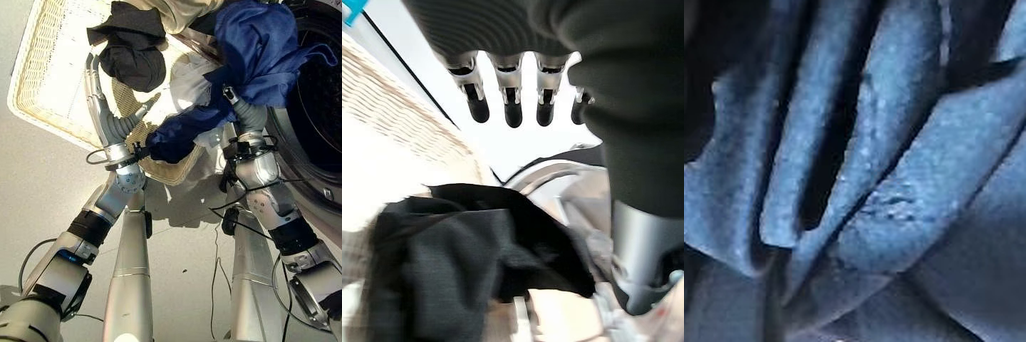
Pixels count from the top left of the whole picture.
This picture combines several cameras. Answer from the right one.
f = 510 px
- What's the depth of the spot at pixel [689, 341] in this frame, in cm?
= 8.0
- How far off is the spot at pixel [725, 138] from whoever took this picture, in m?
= 0.070
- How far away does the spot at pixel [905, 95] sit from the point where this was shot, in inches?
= 2.9
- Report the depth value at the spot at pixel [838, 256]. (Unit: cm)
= 8.5
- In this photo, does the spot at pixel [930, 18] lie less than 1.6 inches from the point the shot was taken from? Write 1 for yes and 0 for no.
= 0
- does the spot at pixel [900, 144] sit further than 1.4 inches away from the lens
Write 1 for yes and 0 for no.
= 1
